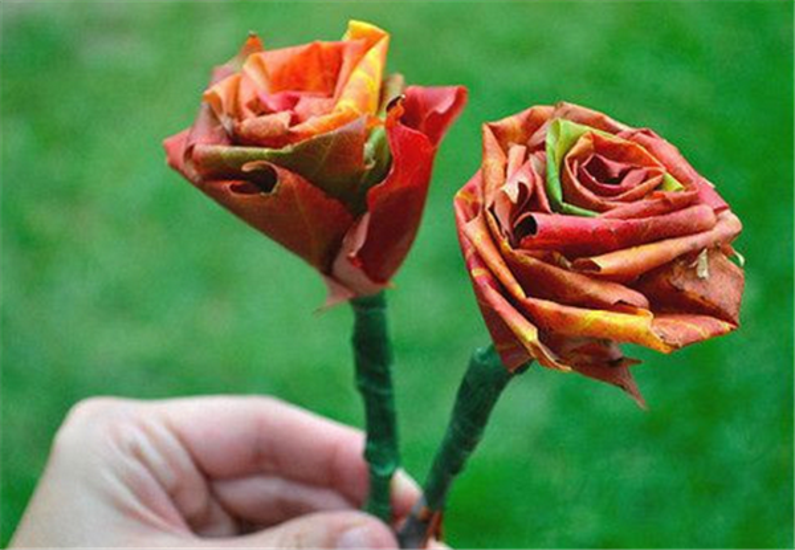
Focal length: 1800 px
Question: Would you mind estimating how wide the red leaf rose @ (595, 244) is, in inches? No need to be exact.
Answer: about 3 inches

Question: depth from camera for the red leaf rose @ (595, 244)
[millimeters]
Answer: about 459 millimeters

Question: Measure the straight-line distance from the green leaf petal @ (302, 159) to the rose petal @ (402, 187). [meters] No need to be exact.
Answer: about 0.03 meters

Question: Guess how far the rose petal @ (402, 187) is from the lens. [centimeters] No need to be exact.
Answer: about 51 centimeters

